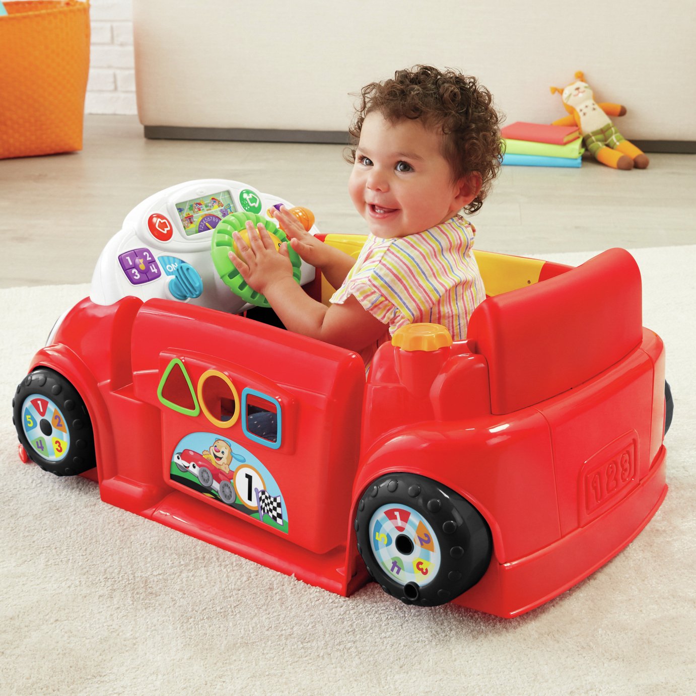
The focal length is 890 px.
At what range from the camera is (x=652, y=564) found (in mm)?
842

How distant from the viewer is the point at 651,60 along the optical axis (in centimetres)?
235

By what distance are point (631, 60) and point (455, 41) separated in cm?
47

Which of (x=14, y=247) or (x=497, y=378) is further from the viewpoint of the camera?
(x=14, y=247)

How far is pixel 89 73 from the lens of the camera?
2734mm

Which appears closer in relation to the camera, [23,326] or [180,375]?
[180,375]

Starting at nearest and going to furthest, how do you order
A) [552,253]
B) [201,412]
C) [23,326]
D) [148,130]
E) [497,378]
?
[497,378]
[201,412]
[23,326]
[552,253]
[148,130]

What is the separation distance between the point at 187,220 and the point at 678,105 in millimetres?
1839

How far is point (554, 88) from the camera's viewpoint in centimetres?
238

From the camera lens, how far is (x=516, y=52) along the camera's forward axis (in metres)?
2.36

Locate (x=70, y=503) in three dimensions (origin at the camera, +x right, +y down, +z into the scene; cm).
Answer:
(-29, 16, 94)

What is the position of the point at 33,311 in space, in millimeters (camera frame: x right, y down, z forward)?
(-497, -58, 1399)

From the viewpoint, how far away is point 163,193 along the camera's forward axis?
981 millimetres

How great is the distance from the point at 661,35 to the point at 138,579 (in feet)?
6.86

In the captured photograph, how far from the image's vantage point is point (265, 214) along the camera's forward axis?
1053 mm

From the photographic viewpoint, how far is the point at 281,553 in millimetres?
843

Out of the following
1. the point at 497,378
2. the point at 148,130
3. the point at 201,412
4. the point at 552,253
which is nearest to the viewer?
the point at 497,378

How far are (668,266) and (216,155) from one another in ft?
4.13

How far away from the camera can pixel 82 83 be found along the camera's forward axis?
7.71 feet

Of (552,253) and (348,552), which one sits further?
(552,253)

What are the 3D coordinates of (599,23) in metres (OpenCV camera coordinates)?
(0.66, -0.85, 2.33)

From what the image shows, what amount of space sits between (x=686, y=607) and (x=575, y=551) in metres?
0.11

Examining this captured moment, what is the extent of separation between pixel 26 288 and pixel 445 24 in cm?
140
